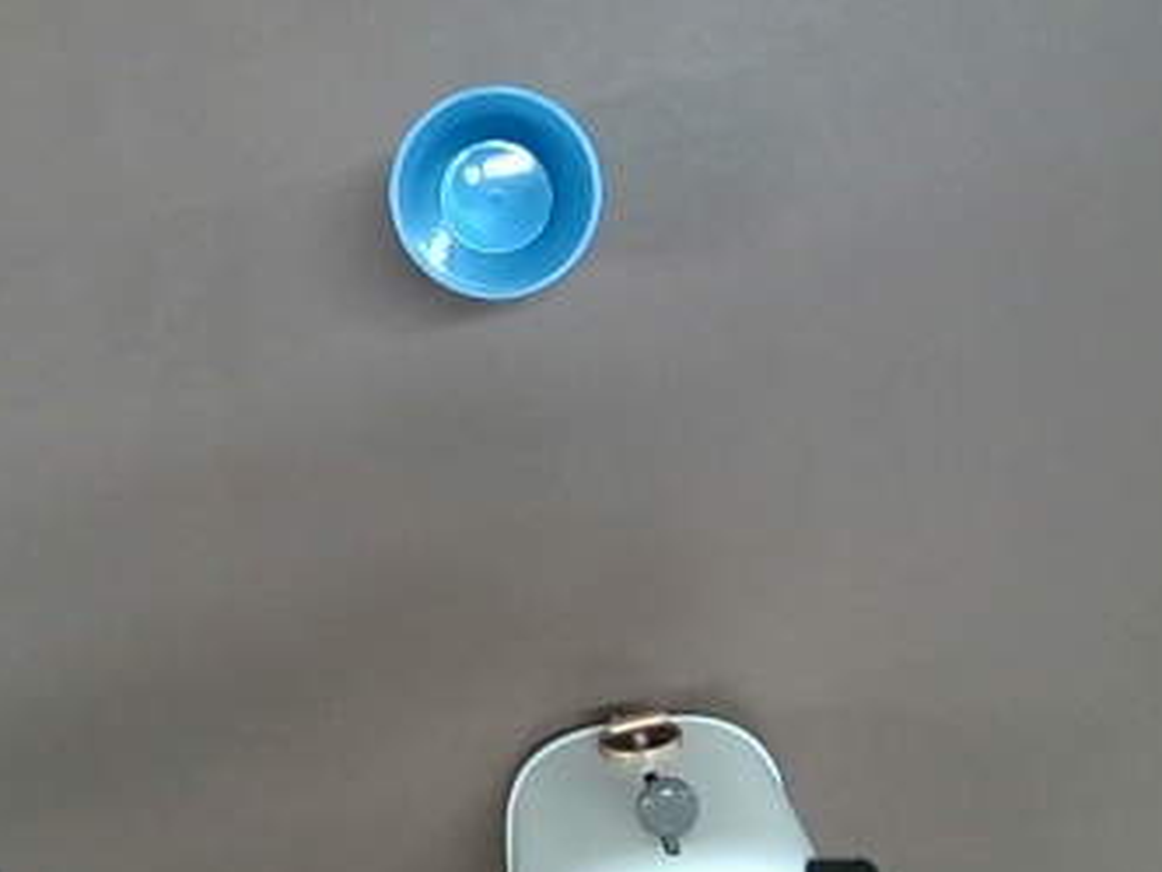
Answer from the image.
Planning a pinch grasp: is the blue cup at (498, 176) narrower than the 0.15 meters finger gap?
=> Yes.
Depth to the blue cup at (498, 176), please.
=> ~0.610 meters.
